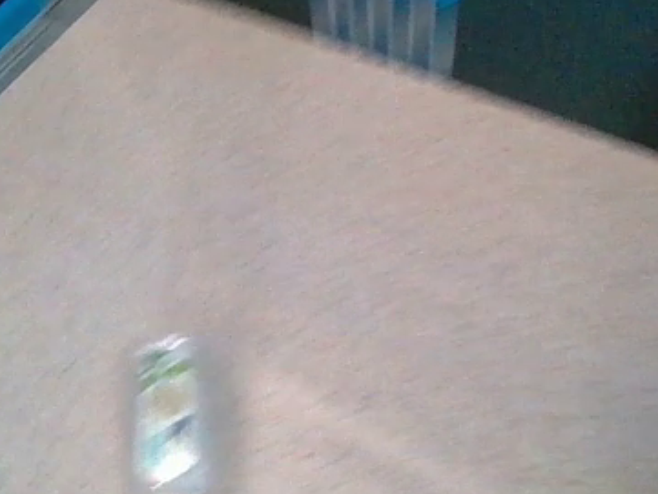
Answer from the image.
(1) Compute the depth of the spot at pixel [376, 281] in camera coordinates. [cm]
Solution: 50.3 centimetres
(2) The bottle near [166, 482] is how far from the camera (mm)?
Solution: 384 millimetres
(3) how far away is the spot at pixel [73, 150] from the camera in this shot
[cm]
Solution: 59.5 centimetres
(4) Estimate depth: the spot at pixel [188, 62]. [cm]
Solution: 63.9 centimetres
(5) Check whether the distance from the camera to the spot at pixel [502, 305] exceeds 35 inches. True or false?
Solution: False
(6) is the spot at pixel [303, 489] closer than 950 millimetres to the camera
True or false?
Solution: True
